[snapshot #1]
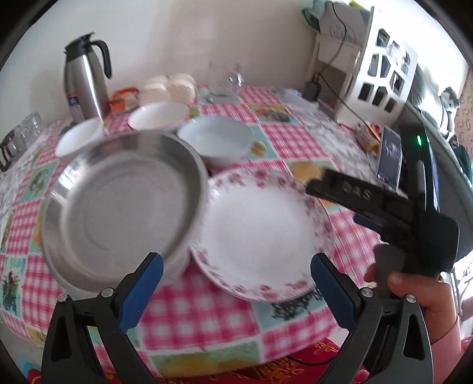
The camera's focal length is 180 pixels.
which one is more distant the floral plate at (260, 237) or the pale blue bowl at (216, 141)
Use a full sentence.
As for the floral plate at (260, 237) and the pale blue bowl at (216, 141), the farther away is the pale blue bowl.
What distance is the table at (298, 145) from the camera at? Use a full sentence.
The estimated depth of the table at (298, 145) from the camera is 35.4cm.
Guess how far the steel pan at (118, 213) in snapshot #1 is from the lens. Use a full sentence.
By my estimate, the steel pan at (118, 213) in snapshot #1 is 18.8cm from the camera.
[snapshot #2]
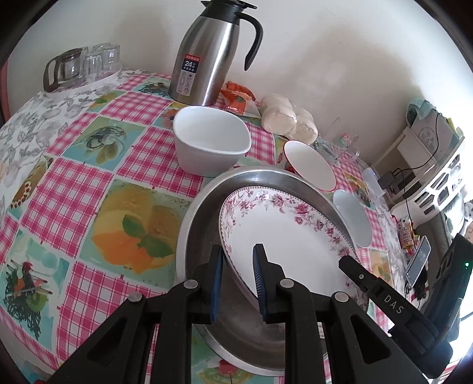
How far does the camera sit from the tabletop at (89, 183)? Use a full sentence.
From where the picture was taken, the tabletop at (89, 183) is about 18.2cm away.
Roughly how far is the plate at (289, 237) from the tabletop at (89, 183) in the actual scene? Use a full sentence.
The plate at (289, 237) and the tabletop at (89, 183) are 26.3cm apart.
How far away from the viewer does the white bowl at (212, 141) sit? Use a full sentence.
In this image, the depth of the white bowl at (212, 141) is roughly 29.8cm.
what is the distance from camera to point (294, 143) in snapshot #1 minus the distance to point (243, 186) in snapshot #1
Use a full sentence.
The depth offset of point (294, 143) in snapshot #1 relative to point (243, 186) in snapshot #1 is 9.9cm.
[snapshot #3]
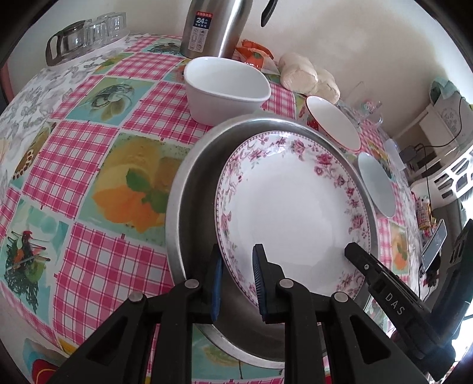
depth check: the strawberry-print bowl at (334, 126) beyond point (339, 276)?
Yes
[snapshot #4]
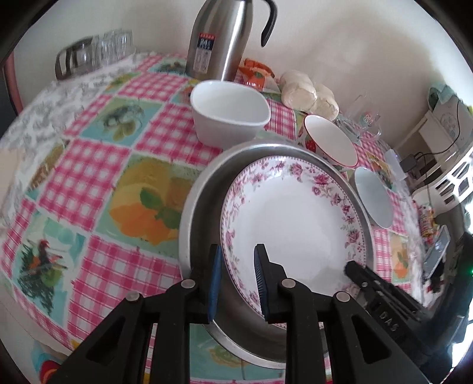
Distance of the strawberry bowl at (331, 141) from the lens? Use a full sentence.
The range from the camera to the strawberry bowl at (331, 141) is 28.4cm.
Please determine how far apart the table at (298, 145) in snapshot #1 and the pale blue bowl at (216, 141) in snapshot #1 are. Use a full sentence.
The real-world distance between the table at (298, 145) in snapshot #1 and the pale blue bowl at (216, 141) in snapshot #1 is approximately 18.0cm.
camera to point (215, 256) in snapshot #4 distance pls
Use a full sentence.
The distance from the camera to point (215, 256) in snapshot #4 is 9.5cm.
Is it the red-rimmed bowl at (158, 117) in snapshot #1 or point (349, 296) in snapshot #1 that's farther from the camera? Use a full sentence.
Of the pair the red-rimmed bowl at (158, 117) in snapshot #1 and point (349, 296) in snapshot #1, the one farther out is the red-rimmed bowl at (158, 117) in snapshot #1.
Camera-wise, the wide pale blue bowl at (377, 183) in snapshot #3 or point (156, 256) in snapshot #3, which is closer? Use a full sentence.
When the wide pale blue bowl at (377, 183) in snapshot #3 and point (156, 256) in snapshot #3 are compared by distance to the camera, the closer is point (156, 256) in snapshot #3.
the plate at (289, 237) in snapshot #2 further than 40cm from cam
No
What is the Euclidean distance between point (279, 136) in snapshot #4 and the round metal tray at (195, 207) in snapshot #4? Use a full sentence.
The estimated distance from the round metal tray at (195, 207) in snapshot #4 to point (279, 136) in snapshot #4 is 23.7cm.
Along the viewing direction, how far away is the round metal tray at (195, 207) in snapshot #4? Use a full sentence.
The round metal tray at (195, 207) in snapshot #4 appears at a camera distance of 12.9cm.
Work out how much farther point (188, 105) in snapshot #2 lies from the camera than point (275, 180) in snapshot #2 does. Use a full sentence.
The depth offset of point (188, 105) in snapshot #2 relative to point (275, 180) in snapshot #2 is 14.0cm.
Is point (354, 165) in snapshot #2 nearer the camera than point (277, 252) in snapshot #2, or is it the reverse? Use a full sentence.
In the depth comparison of point (354, 165) in snapshot #2 and point (277, 252) in snapshot #2, the closer one is point (277, 252) in snapshot #2.
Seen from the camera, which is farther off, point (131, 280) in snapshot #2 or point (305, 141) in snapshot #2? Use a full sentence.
Ranking point (131, 280) in snapshot #2 and point (305, 141) in snapshot #2 by depth, the farther comes out as point (305, 141) in snapshot #2.
